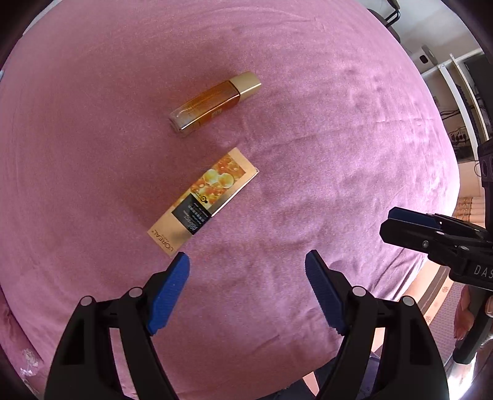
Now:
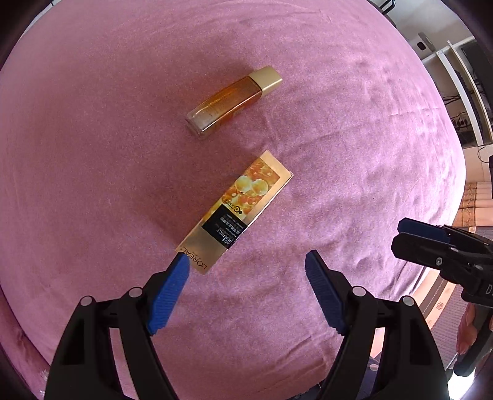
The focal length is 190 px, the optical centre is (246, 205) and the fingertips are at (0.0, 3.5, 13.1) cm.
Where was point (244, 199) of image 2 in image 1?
[210, 190]
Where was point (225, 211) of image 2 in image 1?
[192, 199]
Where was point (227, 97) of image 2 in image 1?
[207, 99]
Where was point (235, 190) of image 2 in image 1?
[203, 182]
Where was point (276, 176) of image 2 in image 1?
[242, 171]
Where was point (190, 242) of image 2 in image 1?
[160, 225]
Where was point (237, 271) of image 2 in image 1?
[205, 260]
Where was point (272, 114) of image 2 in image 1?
[249, 116]
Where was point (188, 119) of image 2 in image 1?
[171, 118]
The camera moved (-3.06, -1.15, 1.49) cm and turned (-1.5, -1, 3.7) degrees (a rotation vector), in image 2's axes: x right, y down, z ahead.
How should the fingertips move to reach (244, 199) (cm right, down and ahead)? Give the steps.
Match in image 1: (210, 190)
Lens distortion: small
Without the rotation = (210, 190) rotated by (1.5, 1, -3.7) degrees = (212, 187)
Parallax in x = 212 - 244 = -32 px
Pixels from centre = 212 - 246 = -34 px
Depth = (focal length × move right - pixels from centre × move ahead) / parallax = (190 × (-3.06) - (-34) × 1.49) / (-32) = (-581.4 - (-50.66)) / (-32) = -530.74 / (-32) = 16.6 cm
Right of the camera = (x - centre x) × depth / focal length = (244 - 246) × 16.6 / 190 = -0.2 cm
Down from the camera = (y - centre y) × depth / focal length = (199 - 205) × 16.6 / 190 = -0.5 cm
Offset = (right, down, depth) - fingertips = (-0.2, -0.5, 16.6) - (0.0, 3.5, 13.1) = (-0.2, -4.0, 3.5) cm
Between the fingers? no
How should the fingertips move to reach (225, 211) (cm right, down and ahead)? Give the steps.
Match in image 1: (192, 199)
Lens distortion: small
Without the rotation = (192, 199) rotated by (1.5, 1, -3.7) degrees = (195, 197)
Parallax in x = 195 - 225 = -30 px
Pixels from centre = 195 - 246 = -51 px
Depth = (focal length × move right - pixels from centre × move ahead) / parallax = (190 × (-3.06) - (-51) × 1.49) / (-30) = (-581.4 - (-75.99)) / (-30) = -505.41 / (-30) = 16.8 cm
Right of the camera = (x - centre x) × depth / focal length = (225 - 246) × 16.8 / 190 = -1.9 cm
Down from the camera = (y - centre y) × depth / focal length = (211 - 205) × 16.8 / 190 = 0.5 cm
Offset = (right, down, depth) - fingertips = (-1.9, 0.5, 16.8) - (0.0, 3.5, 13.1) = (-1.9, -3.0, 3.7) cm
Between the fingers? no
